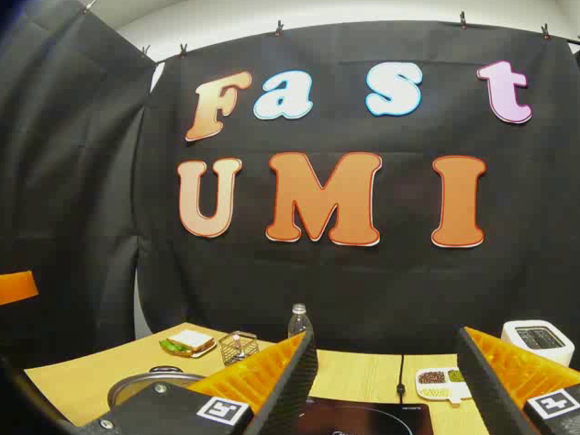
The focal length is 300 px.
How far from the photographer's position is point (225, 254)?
103.1cm

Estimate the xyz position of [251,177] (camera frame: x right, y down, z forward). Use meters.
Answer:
(-0.138, -0.155, 1.026)

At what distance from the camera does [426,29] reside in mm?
878

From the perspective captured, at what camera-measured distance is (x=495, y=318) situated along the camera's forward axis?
678 millimetres

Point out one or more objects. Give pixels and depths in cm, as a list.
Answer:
- white box [538,340]: 36.6 cm

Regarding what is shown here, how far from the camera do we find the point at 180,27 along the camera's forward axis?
1515 mm

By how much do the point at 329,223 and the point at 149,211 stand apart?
2.408ft

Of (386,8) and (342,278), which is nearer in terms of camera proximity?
(342,278)

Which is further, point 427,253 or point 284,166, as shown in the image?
point 284,166

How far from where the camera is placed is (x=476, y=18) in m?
0.858

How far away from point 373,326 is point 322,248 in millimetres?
319

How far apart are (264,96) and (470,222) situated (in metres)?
0.905

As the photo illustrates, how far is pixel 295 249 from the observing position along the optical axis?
0.940m

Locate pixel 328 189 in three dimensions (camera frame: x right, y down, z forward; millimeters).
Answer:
(118, -99, 912)

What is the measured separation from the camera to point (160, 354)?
0.722 meters

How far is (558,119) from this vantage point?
0.633 m

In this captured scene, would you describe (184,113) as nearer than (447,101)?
No

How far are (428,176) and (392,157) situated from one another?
13.1cm
